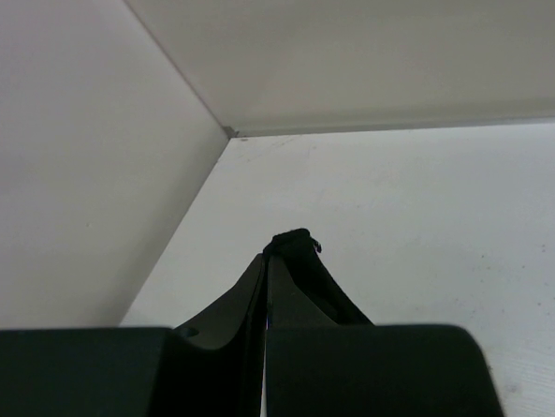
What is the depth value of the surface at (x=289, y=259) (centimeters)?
13.8 centimeters
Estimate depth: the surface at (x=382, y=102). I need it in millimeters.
777 millimeters
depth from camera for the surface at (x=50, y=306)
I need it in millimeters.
780 millimeters
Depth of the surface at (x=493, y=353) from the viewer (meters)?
0.461 meters
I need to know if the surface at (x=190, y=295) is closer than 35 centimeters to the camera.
no
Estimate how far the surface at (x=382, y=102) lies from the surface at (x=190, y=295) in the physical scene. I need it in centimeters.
57.6 centimeters
